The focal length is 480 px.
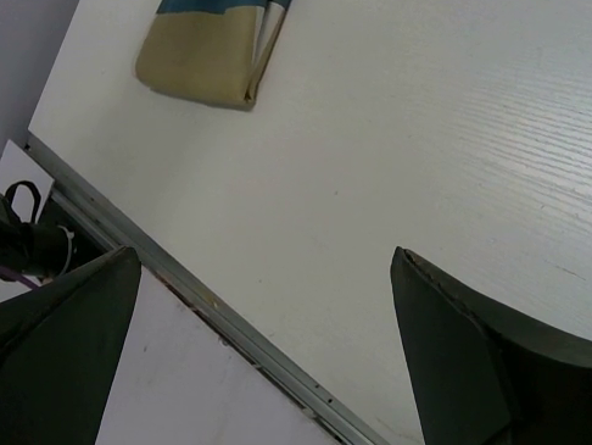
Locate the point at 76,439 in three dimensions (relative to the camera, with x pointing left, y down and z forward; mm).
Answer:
(49, 48, 106)

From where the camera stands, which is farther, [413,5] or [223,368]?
[223,368]

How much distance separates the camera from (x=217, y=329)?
1.417ft

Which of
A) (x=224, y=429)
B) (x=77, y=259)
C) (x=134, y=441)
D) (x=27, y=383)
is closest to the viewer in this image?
(x=27, y=383)

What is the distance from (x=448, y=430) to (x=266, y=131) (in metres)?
0.359

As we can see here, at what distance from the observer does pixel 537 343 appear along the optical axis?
0.079m

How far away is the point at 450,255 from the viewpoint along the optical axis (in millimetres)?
318

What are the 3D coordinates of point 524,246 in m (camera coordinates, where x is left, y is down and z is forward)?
(-0.139, 0.015, 0.293)

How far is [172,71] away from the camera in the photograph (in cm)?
49.5

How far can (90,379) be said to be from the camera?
0.113 metres

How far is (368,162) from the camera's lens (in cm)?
36.5

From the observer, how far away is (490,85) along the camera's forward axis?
0.320m

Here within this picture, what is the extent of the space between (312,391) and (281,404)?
0.029 metres

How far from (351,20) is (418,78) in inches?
3.54

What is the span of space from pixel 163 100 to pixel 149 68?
0.038 metres

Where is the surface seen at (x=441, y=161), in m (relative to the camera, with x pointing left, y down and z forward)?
(-0.101, -0.042, 0.332)

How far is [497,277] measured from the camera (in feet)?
0.982

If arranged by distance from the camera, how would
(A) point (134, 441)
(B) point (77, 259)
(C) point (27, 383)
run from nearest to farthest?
(C) point (27, 383)
(A) point (134, 441)
(B) point (77, 259)

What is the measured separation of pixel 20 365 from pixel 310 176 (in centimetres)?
32.6

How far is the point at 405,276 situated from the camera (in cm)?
13.8

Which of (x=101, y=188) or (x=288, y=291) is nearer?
(x=288, y=291)

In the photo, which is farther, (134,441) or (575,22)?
(134,441)

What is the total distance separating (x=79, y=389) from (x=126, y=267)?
0.125 feet
